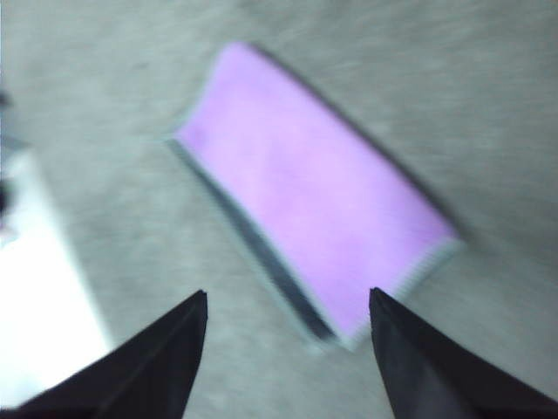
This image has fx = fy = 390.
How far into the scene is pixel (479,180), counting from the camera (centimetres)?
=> Around 24.0 centimetres.
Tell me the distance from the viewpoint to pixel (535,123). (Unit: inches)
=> 9.0 inches, roughly.
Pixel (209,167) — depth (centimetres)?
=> About 34.3 centimetres.
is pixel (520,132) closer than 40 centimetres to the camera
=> yes
